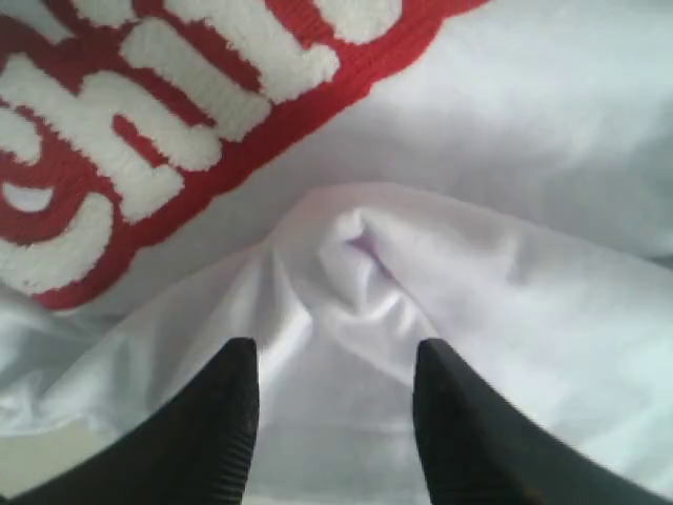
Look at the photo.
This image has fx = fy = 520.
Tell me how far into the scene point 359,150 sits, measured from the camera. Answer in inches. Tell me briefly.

From where the picture was taken, point 359,150 is about 7.6 in away.

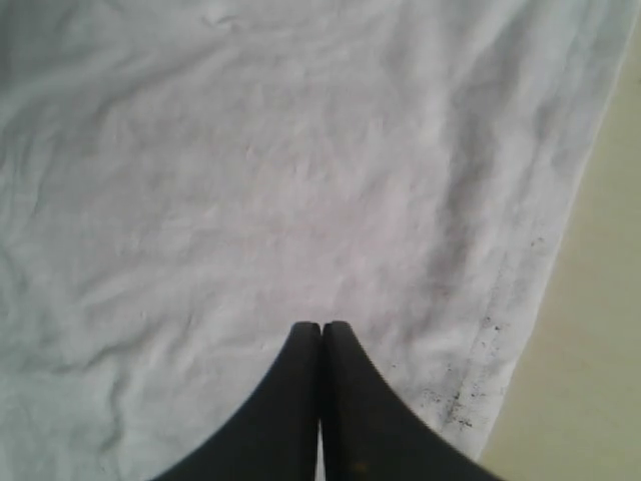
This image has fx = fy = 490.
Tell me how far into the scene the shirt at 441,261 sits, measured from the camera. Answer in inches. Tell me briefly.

From where the picture was taken, the shirt at 441,261 is about 9.2 in away.

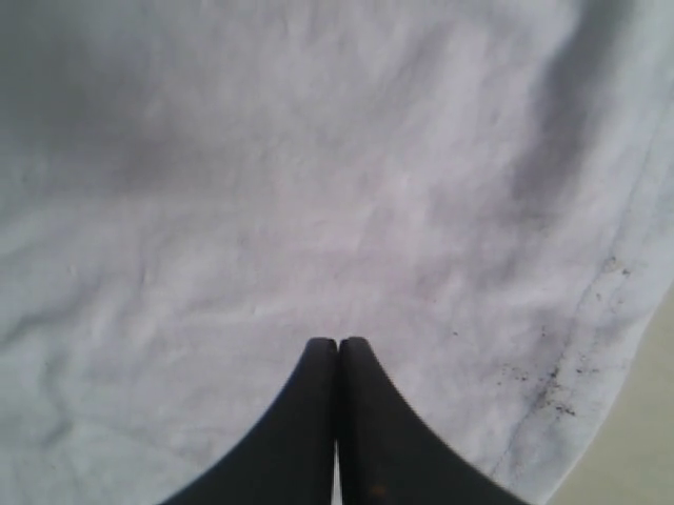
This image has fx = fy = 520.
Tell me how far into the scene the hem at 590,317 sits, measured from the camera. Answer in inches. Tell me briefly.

From where the picture was taken, the hem at 590,317 is about 6.5 in away.

